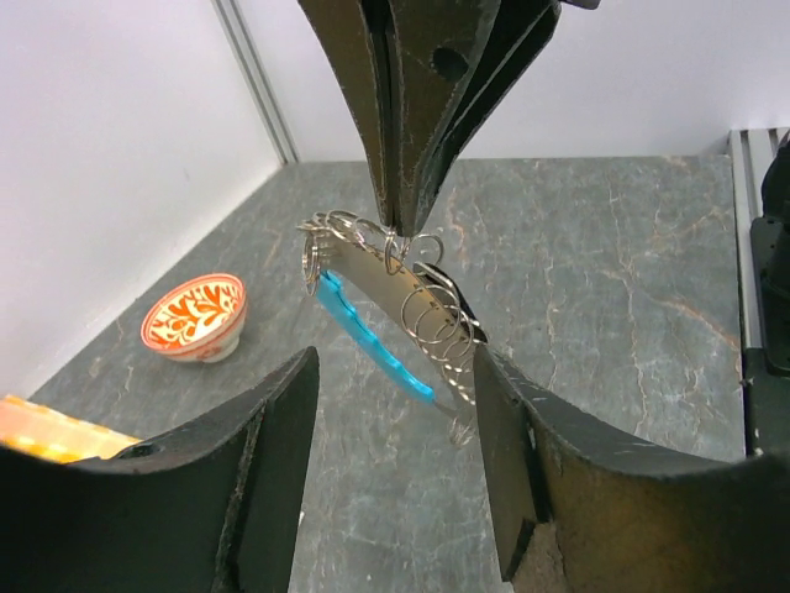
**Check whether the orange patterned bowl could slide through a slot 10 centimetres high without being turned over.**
Yes

